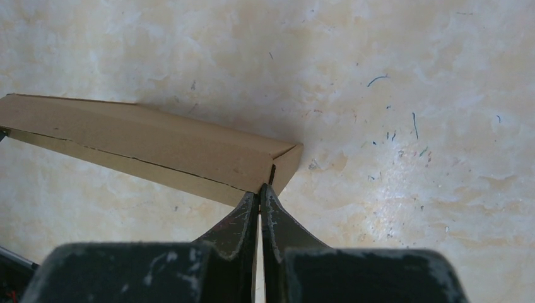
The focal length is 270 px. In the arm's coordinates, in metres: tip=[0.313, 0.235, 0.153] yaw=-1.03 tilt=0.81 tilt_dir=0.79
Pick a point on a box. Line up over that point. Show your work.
Box: at (145, 148)
Going straight down, the gripper lands at: (289, 167)
Offset right in the picture ~ -0.070 m
Offset up in the picture ~ 0.022 m
Picture right, in the arm's axes = (cos(yaw), sin(yaw)) = (cos(-1.03), sin(-1.03)) = (0.515, -0.857)
Picture up, in the arm's axes = (-sin(yaw), cos(yaw)) = (0.857, 0.515)
Move = offset right * picture right + offset up * picture up = -0.070 * (0.515, -0.857) + 0.022 * (0.857, 0.515) = (-0.017, 0.071) m
Goal = tip + move = (0.313, 0.235) + (-0.017, 0.071) = (0.296, 0.306) m
Distance to move = sqrt((-0.017)**2 + 0.071**2) = 0.073 m
Lined up to begin with (within 0.02 m)? 0.073 >= 0.02, so no
